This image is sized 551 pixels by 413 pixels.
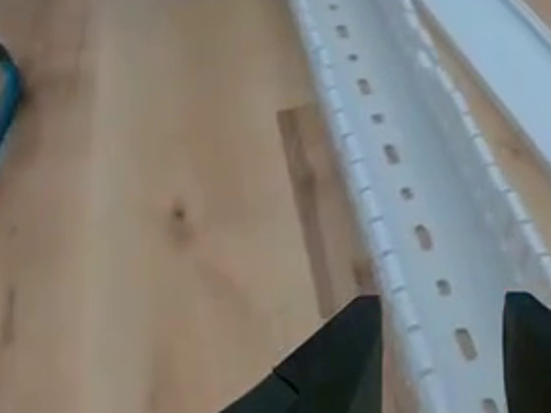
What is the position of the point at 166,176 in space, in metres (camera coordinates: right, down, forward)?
(-0.048, -0.014, 0.306)

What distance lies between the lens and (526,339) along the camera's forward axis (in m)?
0.086

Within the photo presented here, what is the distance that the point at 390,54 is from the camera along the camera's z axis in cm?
33.7

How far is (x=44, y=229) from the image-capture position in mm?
297

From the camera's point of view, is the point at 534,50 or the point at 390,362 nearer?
the point at 390,362

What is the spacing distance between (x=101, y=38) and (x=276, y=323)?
8.78 inches

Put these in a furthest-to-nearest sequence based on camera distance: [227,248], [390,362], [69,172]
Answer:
[69,172] > [227,248] > [390,362]

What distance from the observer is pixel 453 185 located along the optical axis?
0.272 m

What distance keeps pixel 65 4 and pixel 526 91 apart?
28.3 centimetres

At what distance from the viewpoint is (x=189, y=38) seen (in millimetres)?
375

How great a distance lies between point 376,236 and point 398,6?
5.67 inches

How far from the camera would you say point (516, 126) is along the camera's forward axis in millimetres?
289

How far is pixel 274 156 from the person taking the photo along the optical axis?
0.303 metres

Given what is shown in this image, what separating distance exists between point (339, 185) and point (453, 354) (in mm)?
94

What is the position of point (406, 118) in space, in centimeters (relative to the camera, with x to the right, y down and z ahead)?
(6.4, -4.2, 30.3)

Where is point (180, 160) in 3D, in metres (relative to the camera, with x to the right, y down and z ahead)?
(-0.043, -0.022, 0.311)

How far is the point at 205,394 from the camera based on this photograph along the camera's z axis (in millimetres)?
232

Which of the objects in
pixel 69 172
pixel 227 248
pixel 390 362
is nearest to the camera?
pixel 390 362

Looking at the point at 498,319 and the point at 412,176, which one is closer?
the point at 498,319

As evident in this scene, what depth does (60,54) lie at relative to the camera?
15.06 inches

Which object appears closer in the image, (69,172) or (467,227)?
(467,227)

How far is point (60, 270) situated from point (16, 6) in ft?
0.718

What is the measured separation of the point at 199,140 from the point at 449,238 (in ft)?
0.433
